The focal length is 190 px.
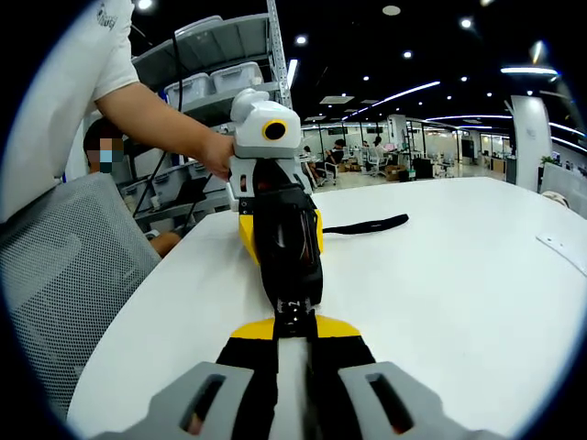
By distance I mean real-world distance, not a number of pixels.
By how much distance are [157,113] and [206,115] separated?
0.989 metres

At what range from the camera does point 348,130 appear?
5.108 meters

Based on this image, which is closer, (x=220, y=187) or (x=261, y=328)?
(x=261, y=328)

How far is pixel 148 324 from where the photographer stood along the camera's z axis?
12.3cm

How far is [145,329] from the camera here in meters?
0.117

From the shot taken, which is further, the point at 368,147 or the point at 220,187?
the point at 368,147

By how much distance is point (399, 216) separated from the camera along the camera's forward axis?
247mm

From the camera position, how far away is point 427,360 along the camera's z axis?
72 millimetres

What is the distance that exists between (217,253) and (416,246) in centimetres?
25.3

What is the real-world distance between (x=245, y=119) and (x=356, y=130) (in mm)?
5921

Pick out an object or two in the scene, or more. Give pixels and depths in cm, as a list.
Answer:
- end hook (291, 314): 11.7 cm

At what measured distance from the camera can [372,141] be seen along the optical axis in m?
5.110

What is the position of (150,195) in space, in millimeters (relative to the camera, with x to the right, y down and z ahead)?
(-1091, -236, 1150)

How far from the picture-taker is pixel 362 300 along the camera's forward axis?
0.445 feet

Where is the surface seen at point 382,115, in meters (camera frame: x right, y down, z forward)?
(2.692, -3.496, 4.911)

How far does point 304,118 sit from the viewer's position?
17.035 ft

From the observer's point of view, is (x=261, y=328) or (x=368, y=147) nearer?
(x=261, y=328)

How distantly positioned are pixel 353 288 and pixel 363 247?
0.072 meters
